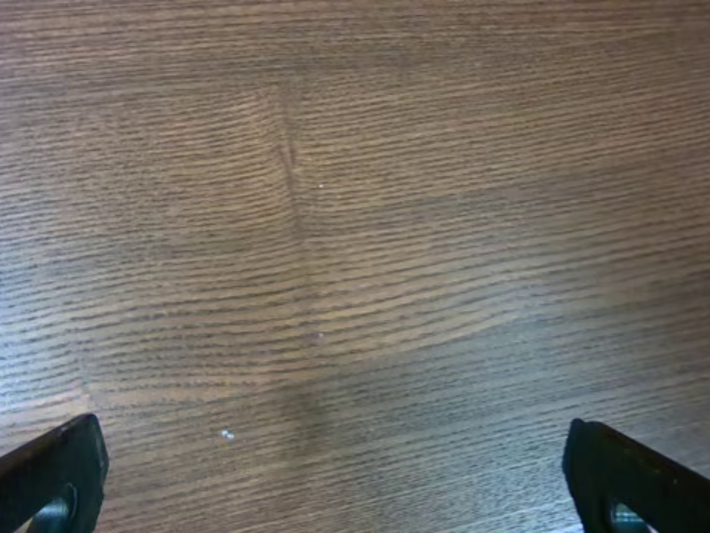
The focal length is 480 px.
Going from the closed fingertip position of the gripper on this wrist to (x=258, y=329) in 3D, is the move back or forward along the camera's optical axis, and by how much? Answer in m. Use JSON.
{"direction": "forward", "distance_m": 0.067}

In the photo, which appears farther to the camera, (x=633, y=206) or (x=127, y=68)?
(x=633, y=206)

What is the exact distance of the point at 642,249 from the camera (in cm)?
18.9

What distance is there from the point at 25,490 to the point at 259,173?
0.118m

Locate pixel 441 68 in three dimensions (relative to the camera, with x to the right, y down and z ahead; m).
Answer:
(0.033, -0.075, 0.182)

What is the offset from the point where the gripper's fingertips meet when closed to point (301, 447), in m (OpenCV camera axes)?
(-0.016, 0.026, 0.066)

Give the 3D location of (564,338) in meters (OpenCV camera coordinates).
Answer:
(0.078, 0.027, 0.180)

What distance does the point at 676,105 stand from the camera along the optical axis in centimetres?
19.8

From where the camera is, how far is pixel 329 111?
173 mm

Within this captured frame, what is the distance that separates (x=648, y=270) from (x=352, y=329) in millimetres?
120

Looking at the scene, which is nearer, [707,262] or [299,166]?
[299,166]

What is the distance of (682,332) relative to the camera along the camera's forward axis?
18.9 cm

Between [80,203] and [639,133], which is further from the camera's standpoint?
[639,133]

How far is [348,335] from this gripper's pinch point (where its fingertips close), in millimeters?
73

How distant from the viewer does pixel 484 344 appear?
0.573ft

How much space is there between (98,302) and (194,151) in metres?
0.059

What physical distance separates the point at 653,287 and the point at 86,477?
0.197m

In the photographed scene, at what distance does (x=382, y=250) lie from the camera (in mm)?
172

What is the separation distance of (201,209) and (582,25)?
16.7cm

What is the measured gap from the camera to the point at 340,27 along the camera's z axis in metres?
0.177

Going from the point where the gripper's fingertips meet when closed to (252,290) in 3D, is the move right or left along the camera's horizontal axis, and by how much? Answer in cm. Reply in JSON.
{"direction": "left", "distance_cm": 3.3}

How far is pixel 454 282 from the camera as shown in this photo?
0.175m

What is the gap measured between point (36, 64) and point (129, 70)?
0.098ft

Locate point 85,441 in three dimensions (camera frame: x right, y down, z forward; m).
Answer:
(-0.049, 0.032, 0.086)

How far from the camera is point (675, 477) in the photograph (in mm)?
69
